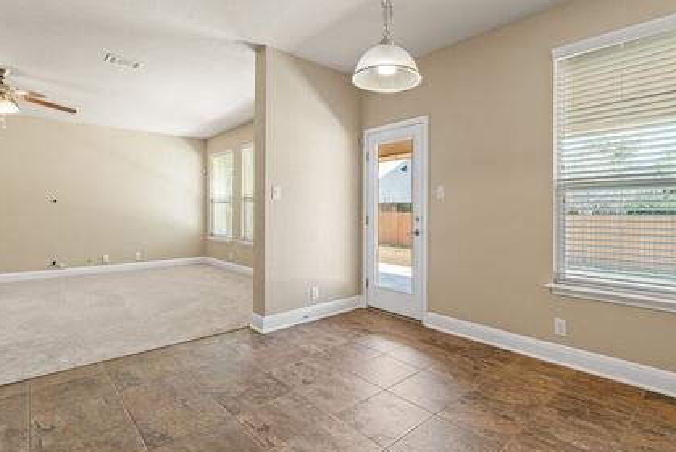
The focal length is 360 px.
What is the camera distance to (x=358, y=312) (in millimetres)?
4363

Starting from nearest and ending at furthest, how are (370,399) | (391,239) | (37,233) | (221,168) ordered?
(370,399), (391,239), (37,233), (221,168)

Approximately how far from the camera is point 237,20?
324 cm

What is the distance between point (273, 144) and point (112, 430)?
258 centimetres

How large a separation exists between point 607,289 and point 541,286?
1.55ft

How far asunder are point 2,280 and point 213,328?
16.0 feet

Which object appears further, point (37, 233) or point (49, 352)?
point (37, 233)

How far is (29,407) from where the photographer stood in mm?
2575

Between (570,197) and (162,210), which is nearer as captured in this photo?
(570,197)

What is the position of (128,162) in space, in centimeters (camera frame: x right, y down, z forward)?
(-401, -129, 770)

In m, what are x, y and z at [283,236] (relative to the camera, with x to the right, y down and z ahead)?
(-0.53, 0.09, 3.93)

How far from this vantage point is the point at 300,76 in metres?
3.99

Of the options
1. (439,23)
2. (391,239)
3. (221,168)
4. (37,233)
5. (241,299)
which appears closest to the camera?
(439,23)

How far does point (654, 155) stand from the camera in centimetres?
221

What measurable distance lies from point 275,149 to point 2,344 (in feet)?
9.80

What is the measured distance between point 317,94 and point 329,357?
9.11 ft

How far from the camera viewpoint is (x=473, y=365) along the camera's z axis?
281 cm

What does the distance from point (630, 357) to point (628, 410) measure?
45cm

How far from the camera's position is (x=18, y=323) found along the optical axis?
14.3 ft

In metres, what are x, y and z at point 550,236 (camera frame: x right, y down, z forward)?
(1.73, 0.08, 2.74)

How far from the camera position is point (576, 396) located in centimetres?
227

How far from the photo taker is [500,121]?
10.0 ft

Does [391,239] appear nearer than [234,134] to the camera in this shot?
Yes
